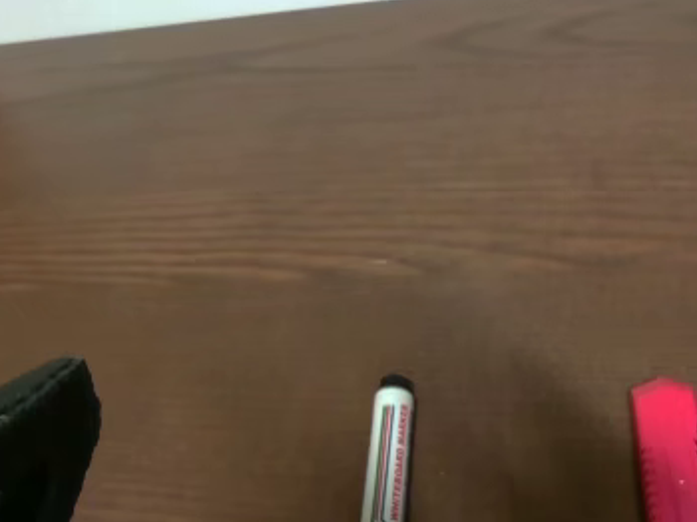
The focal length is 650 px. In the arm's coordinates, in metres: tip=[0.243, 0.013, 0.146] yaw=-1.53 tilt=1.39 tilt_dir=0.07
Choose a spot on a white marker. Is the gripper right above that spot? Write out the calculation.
White marker: at (383, 477)
Spot straight below the gripper: below the image
Error right in the image: about -0.024 m
Error up in the image: about 0.064 m
Image right, in the arm's axes = (cos(yaw), sin(yaw)) = (cos(-1.53), sin(-1.53)) = (0.041, -0.999)
Image up, in the arm's axes = (-sin(yaw), cos(yaw)) = (0.999, 0.041)
Move = error right * image right + error up * image up = -0.024 * (0.041, -0.999) + 0.064 * (0.999, 0.041) = (0.063, 0.027) m
Goal = tip + move = (0.243, 0.013) + (0.063, 0.027) = (0.306, 0.040) m
Distance to move = sqrt(0.063^2 + 0.027^2) = 0.069 m
Lined up (within 0.02 m)? 0.069 >= 0.02, so no
